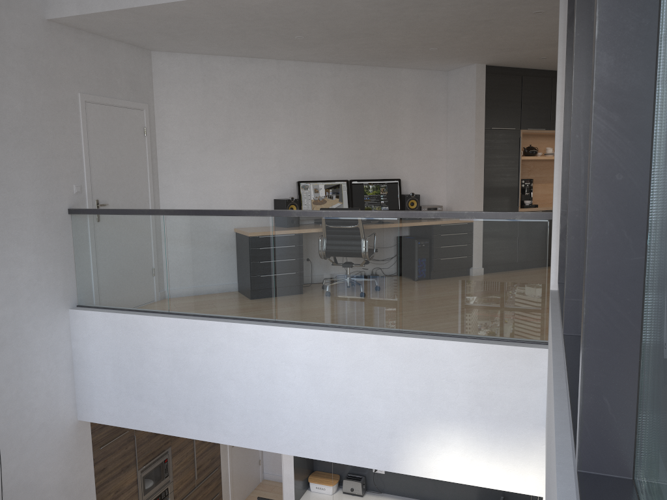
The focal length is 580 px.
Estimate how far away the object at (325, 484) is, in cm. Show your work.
Edges: (308, 479), (338, 484)
Real span ≈ 38.5 cm
Span in pixels = sqrt((338 - 308)^2 + (484 - 479)^2) = 30 px
Depth = focal length * real span / span in pixels = 580 * 38.5 / 30 = 744.3 cm
